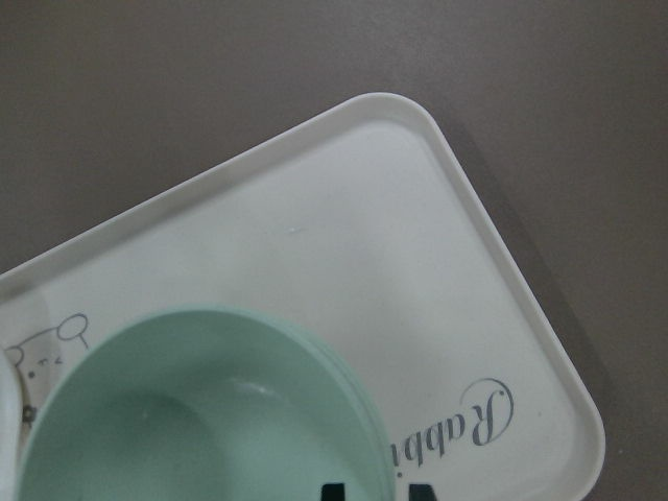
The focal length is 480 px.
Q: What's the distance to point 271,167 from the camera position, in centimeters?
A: 27.0 cm.
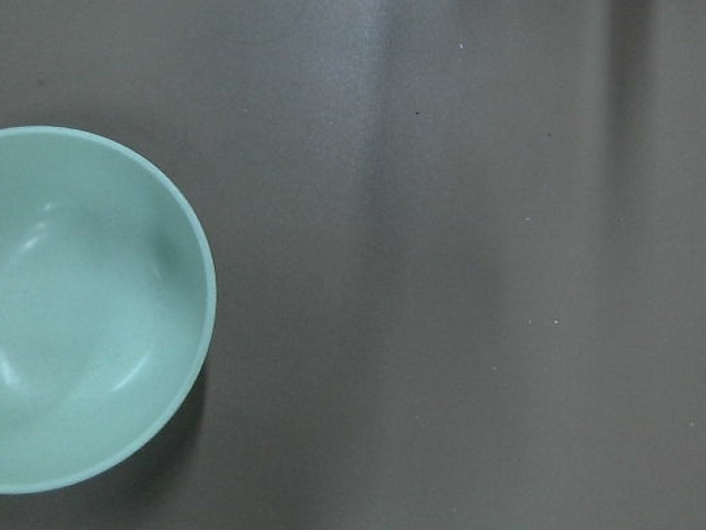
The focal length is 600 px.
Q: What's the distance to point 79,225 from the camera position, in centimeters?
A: 27.8 cm.
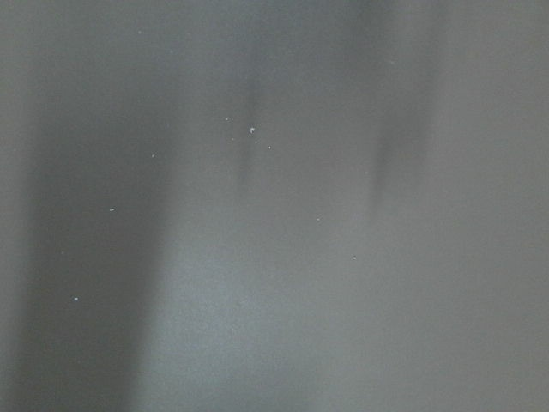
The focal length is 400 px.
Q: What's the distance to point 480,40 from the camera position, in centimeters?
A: 28.4 cm.
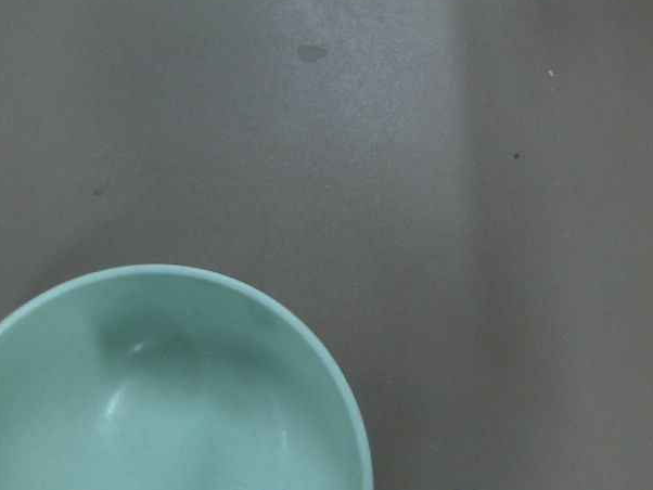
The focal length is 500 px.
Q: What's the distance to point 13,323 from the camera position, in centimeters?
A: 15.3 cm.
